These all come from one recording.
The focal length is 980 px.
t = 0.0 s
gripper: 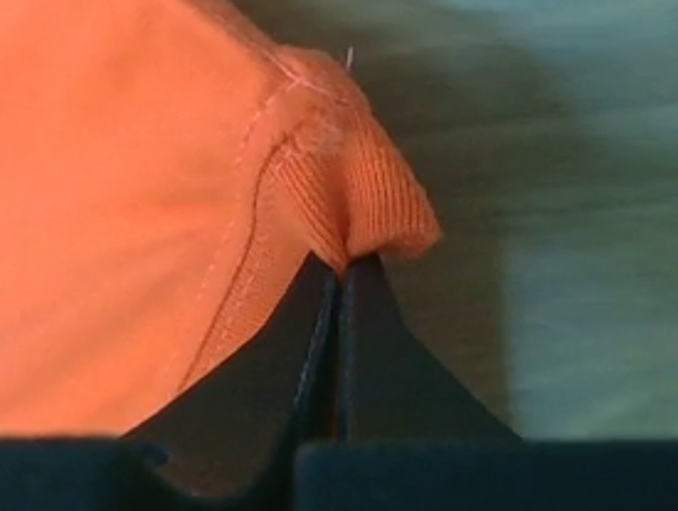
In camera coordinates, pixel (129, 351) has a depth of 21.7cm.
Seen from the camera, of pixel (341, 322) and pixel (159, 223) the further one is pixel (159, 223).
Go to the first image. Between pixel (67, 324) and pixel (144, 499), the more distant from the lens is pixel (67, 324).
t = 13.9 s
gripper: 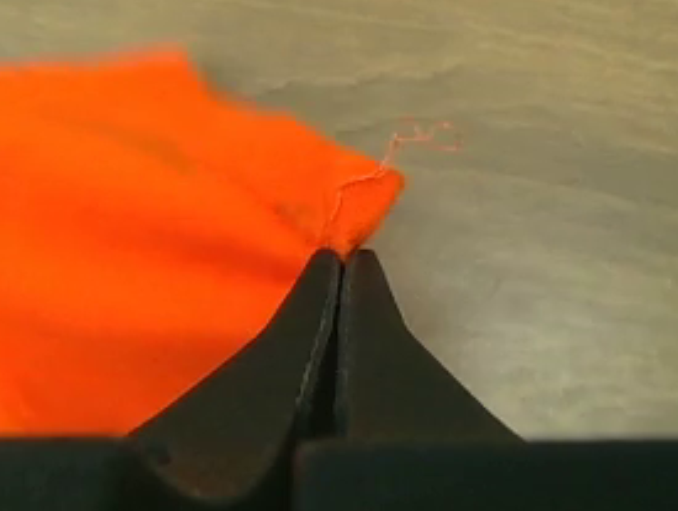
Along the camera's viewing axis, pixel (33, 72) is 27.7cm out.
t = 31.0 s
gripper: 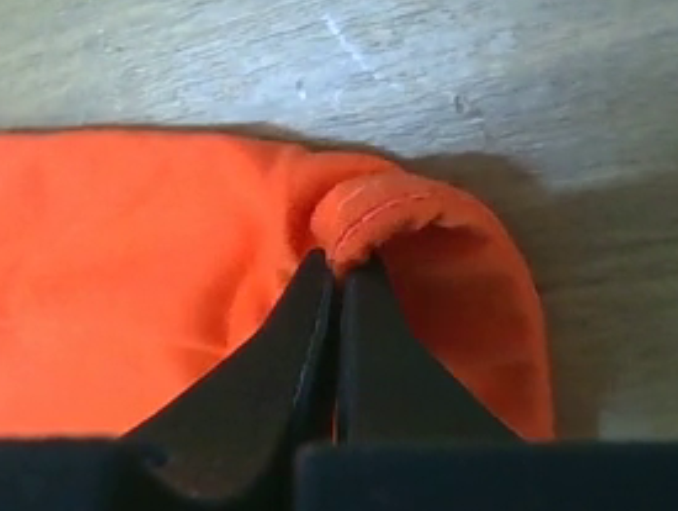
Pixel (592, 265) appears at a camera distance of 14.5cm.
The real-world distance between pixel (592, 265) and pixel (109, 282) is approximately 8.9cm.
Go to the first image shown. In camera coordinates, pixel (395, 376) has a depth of 9.8cm.
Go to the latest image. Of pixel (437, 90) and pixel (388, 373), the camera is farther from pixel (437, 90).
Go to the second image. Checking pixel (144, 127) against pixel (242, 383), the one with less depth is pixel (242, 383).
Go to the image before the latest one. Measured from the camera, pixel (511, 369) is 26.5cm away.
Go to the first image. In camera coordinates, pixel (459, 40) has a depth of 17.5cm.
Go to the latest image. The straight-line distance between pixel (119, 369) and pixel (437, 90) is 8.4cm.
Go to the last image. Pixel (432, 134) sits 15.0cm from the camera.
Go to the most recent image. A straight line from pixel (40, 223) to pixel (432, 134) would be 8.1cm long.
